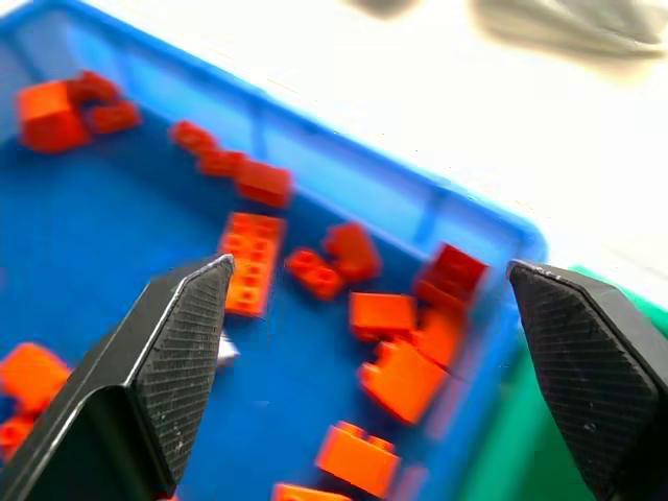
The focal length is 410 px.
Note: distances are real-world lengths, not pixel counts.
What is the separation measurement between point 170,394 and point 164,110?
25.2cm

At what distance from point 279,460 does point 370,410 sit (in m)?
0.047

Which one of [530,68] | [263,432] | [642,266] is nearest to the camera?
[263,432]

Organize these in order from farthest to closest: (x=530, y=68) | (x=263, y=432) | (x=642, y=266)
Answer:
(x=530, y=68), (x=642, y=266), (x=263, y=432)

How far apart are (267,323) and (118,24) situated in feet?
0.638

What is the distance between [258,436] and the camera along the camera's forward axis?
0.189m

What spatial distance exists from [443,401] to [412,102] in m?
0.224

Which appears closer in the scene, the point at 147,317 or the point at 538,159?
the point at 147,317

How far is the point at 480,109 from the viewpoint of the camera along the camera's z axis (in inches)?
12.28

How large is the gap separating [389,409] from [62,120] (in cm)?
26.1

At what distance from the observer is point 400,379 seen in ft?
0.621

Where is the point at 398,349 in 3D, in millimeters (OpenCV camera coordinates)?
(33, 47, 197)

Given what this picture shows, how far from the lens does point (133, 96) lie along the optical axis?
28.0cm

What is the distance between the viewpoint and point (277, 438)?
7.43 inches

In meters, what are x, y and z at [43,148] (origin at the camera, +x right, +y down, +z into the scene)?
(-0.186, -0.067, 0.266)

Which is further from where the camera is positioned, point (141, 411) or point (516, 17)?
point (516, 17)

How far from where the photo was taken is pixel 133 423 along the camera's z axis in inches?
2.29

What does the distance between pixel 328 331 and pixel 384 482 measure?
75mm

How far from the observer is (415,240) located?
23.0cm

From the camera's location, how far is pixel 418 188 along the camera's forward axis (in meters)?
0.204

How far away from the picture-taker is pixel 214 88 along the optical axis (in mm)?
231

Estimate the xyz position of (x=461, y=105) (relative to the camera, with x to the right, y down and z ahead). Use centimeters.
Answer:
(10.2, -11.1, 31.3)
